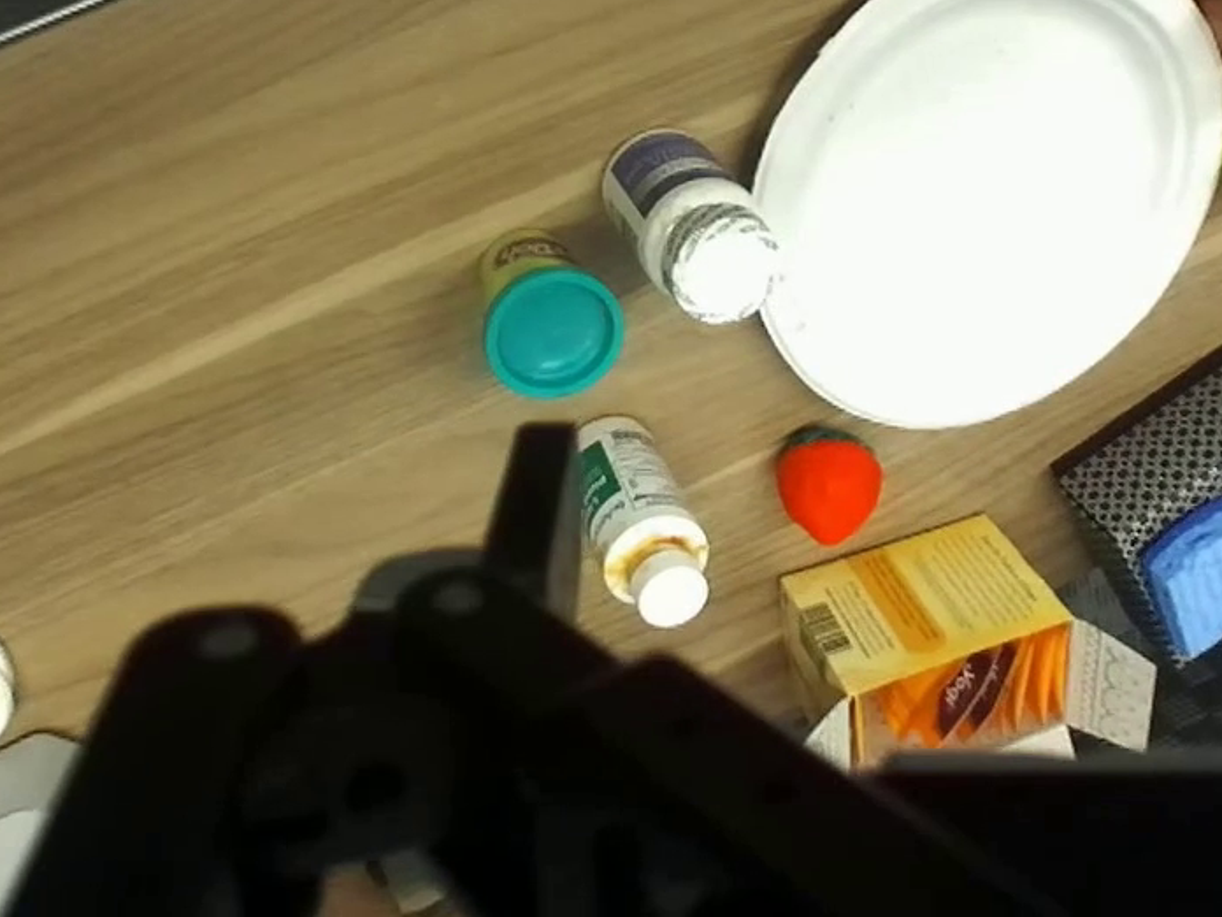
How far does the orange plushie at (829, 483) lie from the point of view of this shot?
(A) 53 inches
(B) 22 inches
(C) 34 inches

B

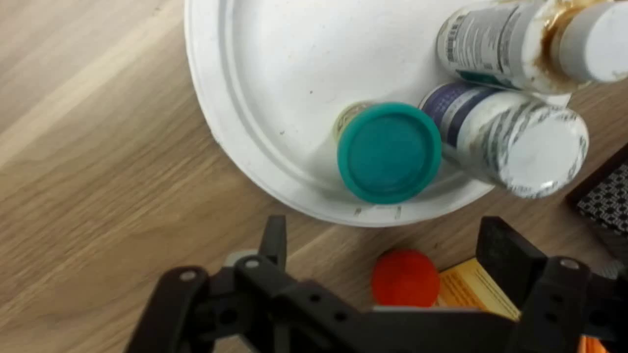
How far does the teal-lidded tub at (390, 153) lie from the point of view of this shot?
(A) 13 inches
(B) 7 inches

B

